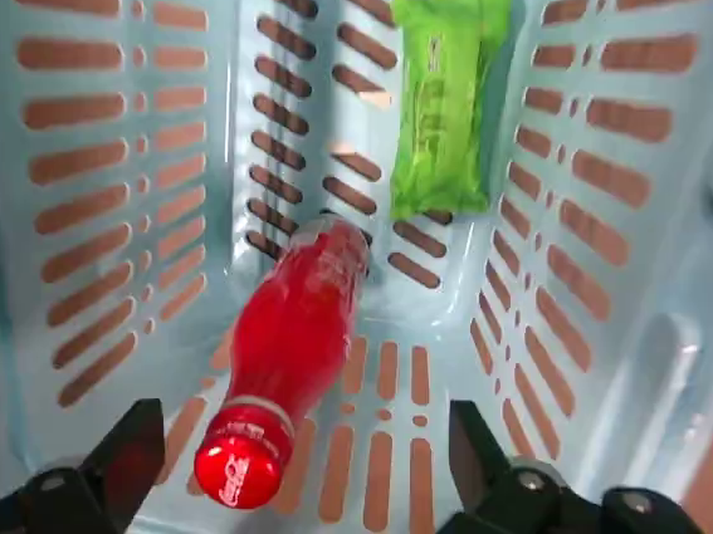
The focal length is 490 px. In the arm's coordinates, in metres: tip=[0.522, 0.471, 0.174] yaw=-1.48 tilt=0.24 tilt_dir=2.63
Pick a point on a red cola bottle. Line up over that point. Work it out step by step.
Red cola bottle: pixel (293, 344)
Spot straight below the gripper: (309, 404)
Error right in the image ~ -0.010 m
Error up in the image ~ 0.009 m
Image right, in the arm's axes = (cos(yaw), sin(yaw)) = (cos(-1.48), sin(-1.48)) = (0.091, -0.996)
Image up, in the arm's axes = (-sin(yaw), cos(yaw)) = (0.996, 0.091)
Move = error right * image right + error up * image up = -0.010 * (0.091, -0.996) + 0.009 * (0.996, 0.091) = (0.008, 0.011) m
Goal = tip + move = (0.522, 0.471) + (0.008, 0.011) = (0.530, 0.482) m
Length of the move = sqrt(0.008**2 + 0.011**2) = 0.014 m
Lined up before moving (within 0.02 m)? 0.014 < 0.02, so yes
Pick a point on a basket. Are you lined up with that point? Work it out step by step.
Basket: pixel (83, 119)
Spot straight below the gripper: (309, 404)
Error right in the image ~ -0.094 m
Error up in the image ~ 0.085 m
Image right, in the arm's axes = (cos(yaw), sin(yaw)) = (cos(-1.48), sin(-1.48)) = (0.091, -0.996)
Image up, in the arm's axes = (-sin(yaw), cos(yaw)) = (0.996, 0.091)
Move = error right * image right + error up * image up = -0.094 * (0.091, -0.996) + 0.085 * (0.996, 0.091) = (0.076, 0.101) m
Goal = tip + move = (0.522, 0.471) + (0.076, 0.101) = (0.598, 0.572) m
Length of the move = sqrt(0.076**2 + 0.101**2) = 0.126 m
Lined up (within 0.02 m)? 0.126 >= 0.02, so no
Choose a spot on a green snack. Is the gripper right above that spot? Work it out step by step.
Green snack: pixel (447, 93)
Spot straight below the gripper: (309, 404)
Error right in the image ~ 0.046 m
Error up in the image ~ 0.091 m
Image right, in the arm's axes = (cos(yaw), sin(yaw)) = (cos(-1.48), sin(-1.48)) = (0.091, -0.996)
Image up, in the arm's axes = (-sin(yaw), cos(yaw)) = (0.996, 0.091)
Move = error right * image right + error up * image up = 0.046 * (0.091, -0.996) + 0.091 * (0.996, 0.091) = (0.095, -0.038) m
Goal = tip + move = (0.522, 0.471) + (0.095, -0.038) = (0.617, 0.433) m
Length of the move = sqrt(0.095**2 + (-0.038)**2) = 0.102 m
Lined up (within 0.02 m)? 0.102 >= 0.02, so no
